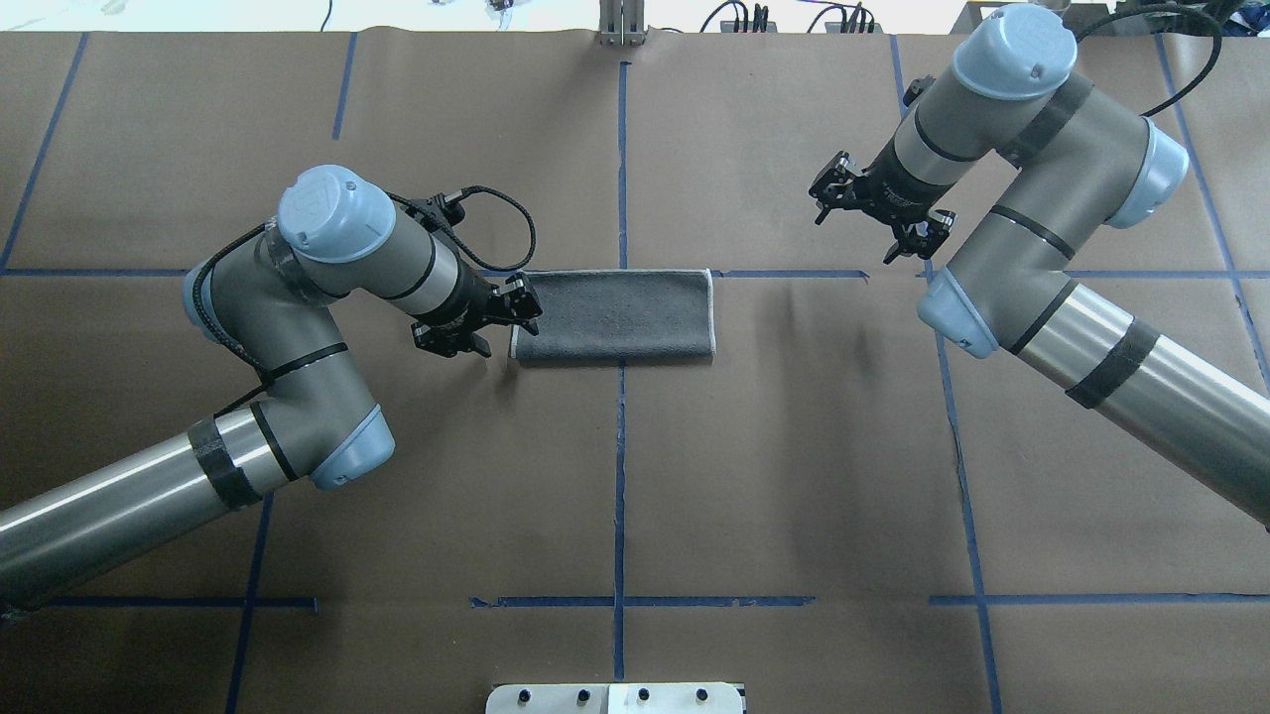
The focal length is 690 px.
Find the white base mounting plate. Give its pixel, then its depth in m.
(558, 697), 0.706 m
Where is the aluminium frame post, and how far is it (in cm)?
(621, 22), 99.0 cm
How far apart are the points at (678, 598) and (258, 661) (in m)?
0.448
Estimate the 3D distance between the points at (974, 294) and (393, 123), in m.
0.793
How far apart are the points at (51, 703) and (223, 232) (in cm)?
56.0
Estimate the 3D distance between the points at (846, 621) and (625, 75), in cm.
78.7
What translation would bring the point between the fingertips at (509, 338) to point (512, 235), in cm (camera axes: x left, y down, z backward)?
1.2, -13.9, -8.5
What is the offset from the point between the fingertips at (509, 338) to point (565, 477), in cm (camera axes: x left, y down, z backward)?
-7.0, 16.2, 2.9
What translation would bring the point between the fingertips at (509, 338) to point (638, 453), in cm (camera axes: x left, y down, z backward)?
-15.5, 13.6, 1.7
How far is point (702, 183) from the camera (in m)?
0.945
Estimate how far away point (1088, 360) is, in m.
0.532
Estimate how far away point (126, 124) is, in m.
0.978
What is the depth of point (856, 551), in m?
0.778
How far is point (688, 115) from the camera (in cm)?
98.4
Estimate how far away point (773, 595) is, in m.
0.759
